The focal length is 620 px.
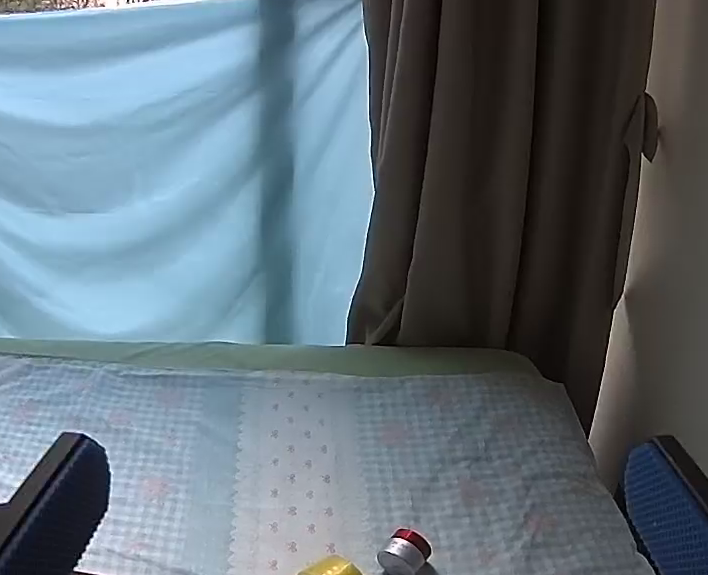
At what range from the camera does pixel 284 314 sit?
1.323 meters

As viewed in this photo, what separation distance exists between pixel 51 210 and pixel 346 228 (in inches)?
24.80

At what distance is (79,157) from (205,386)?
548 millimetres

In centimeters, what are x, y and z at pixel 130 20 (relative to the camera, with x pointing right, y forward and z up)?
(-42.5, 102.6, 50.1)

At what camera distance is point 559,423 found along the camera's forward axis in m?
0.940

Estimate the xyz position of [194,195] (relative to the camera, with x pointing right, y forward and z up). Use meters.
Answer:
(-0.319, 1.190, 0.183)

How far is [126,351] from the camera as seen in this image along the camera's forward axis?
1062mm

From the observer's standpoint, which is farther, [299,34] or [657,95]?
[299,34]

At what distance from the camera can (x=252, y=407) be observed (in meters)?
0.947

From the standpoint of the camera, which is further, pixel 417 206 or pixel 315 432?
pixel 417 206

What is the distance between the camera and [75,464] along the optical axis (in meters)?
0.099

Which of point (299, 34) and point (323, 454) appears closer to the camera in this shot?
point (323, 454)

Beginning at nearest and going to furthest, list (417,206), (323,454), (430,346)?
(323,454) < (417,206) < (430,346)

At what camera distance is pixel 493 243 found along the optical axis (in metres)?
1.049

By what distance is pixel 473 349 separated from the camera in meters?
1.119

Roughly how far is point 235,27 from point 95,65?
0.941 ft

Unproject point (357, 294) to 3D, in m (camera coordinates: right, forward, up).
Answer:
(0.006, 1.133, -0.013)

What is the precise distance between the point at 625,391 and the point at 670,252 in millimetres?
284

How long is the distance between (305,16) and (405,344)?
2.087 ft

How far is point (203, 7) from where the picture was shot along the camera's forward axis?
102.8 cm

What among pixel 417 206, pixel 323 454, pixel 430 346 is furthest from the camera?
pixel 430 346

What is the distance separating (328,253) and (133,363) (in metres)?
0.459

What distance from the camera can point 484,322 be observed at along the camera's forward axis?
3.725ft
